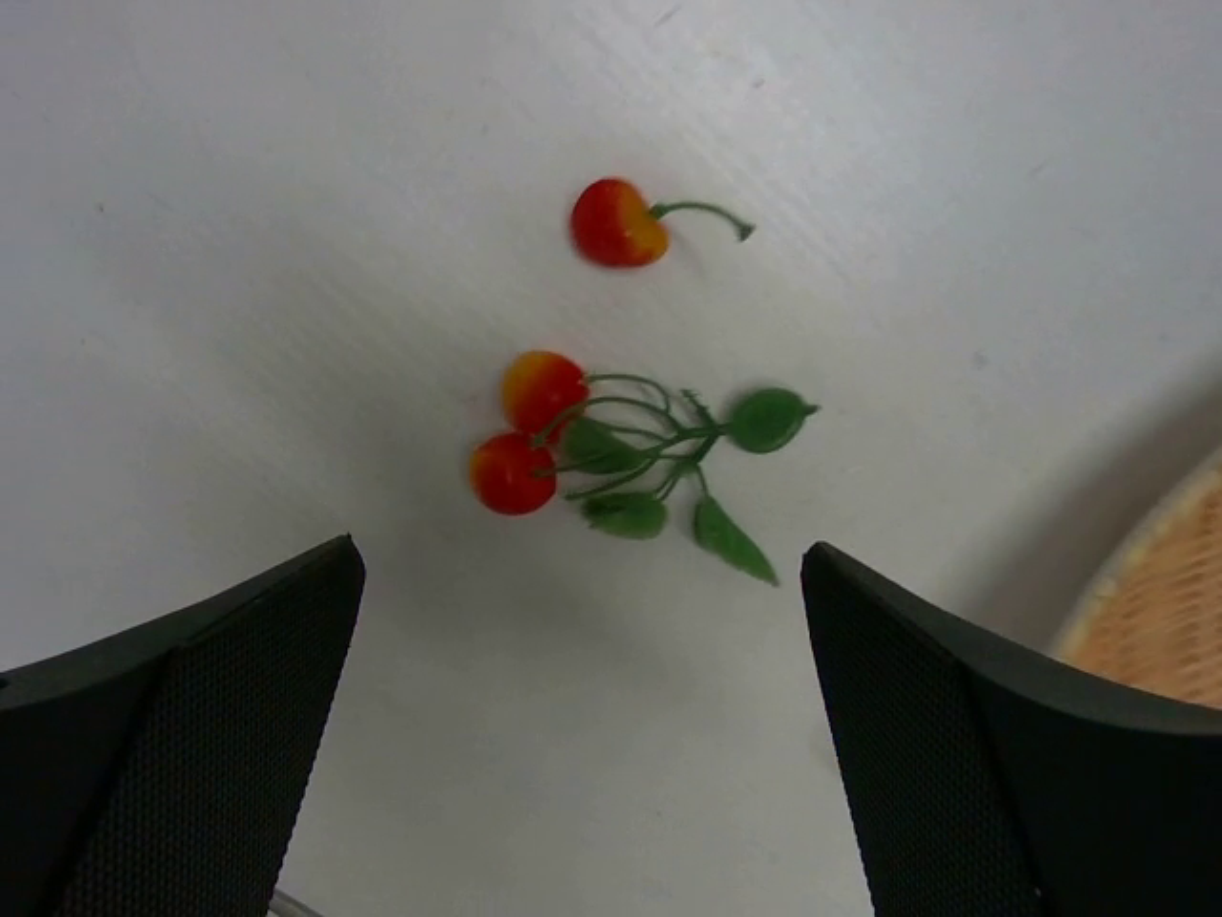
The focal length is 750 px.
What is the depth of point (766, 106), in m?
0.189
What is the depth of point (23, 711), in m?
0.064
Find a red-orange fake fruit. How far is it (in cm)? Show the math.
Position in the image: (510, 472)
Edges: (476, 493), (551, 455)
Apparent size = sqrt((551 - 476)**2 + (493 - 455)**2) = 84 px
Physical size ~ 2.4 cm
Depth = focal length * physical size / apparent size = 750 * 2.4 / 84 = 21.4 cm
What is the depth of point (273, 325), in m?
0.203
